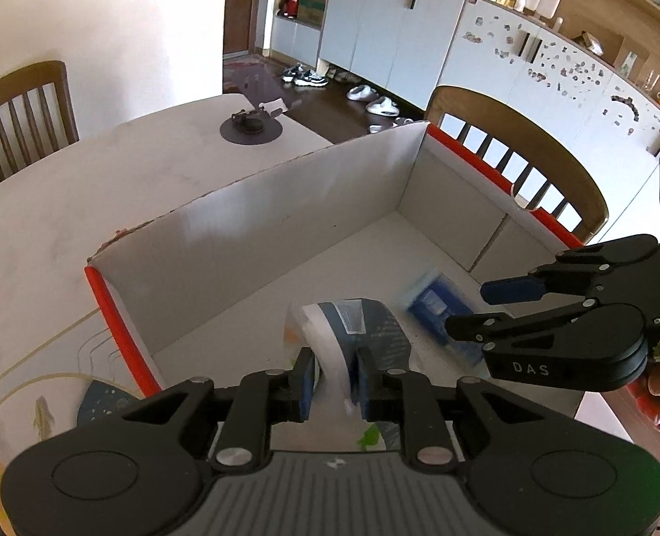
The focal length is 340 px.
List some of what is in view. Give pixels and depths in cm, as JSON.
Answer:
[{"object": "bench", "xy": [110, 189], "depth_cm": 31.4}]

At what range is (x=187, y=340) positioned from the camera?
230 millimetres

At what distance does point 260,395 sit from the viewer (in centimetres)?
8.4

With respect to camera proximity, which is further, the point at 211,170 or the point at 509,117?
the point at 509,117

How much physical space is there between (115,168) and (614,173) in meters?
1.847

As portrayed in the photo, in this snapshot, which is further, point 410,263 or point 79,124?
point 79,124

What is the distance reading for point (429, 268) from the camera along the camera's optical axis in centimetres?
31.1

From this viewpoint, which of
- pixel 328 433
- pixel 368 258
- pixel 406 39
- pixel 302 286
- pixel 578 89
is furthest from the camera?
pixel 406 39

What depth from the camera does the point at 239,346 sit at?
0.774 ft

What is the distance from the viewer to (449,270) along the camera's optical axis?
0.313 metres

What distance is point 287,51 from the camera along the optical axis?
7.941ft

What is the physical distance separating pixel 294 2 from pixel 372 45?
86.6 centimetres

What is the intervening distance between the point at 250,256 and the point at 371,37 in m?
2.187

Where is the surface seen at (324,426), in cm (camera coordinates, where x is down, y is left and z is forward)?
(6.2, 0.2, 12.4)

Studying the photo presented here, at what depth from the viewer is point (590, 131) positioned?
1167 mm

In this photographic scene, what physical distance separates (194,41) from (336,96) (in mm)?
1473

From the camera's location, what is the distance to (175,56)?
893 mm

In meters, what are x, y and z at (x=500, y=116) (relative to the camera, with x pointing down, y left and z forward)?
(-0.316, -0.351, 0.591)
